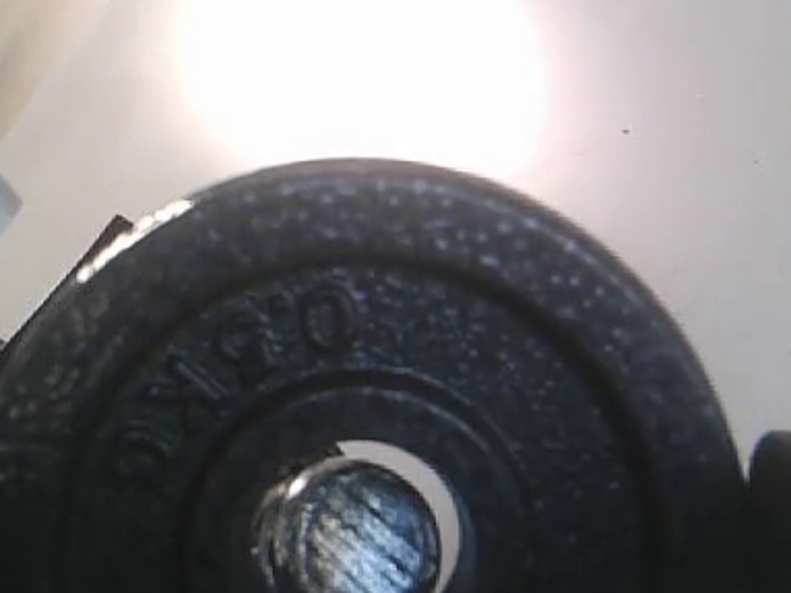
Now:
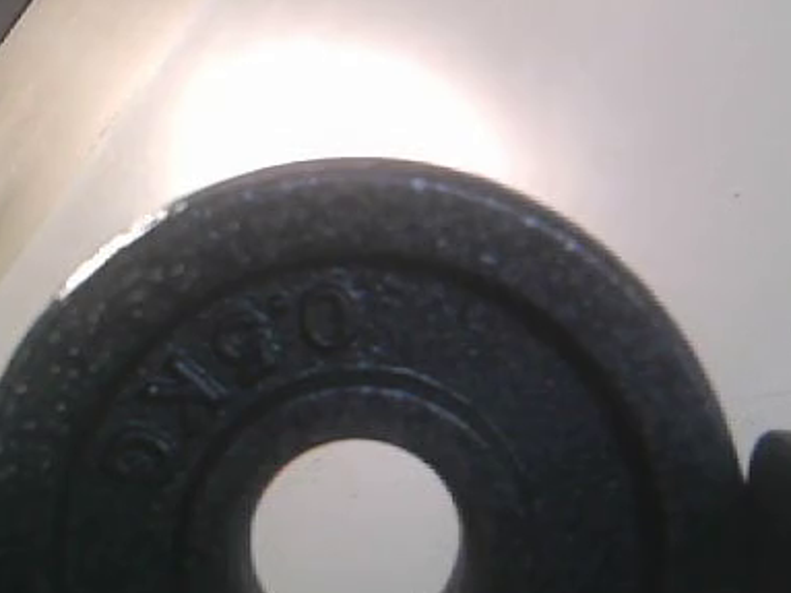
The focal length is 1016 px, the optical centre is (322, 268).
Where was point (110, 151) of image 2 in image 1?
out of view
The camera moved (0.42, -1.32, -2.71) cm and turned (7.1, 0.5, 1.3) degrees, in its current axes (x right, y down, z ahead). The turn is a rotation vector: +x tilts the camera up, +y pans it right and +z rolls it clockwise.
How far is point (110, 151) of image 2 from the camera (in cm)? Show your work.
In image 1: out of view, so can't triangulate
Depth by eye ~ 94.4 cm
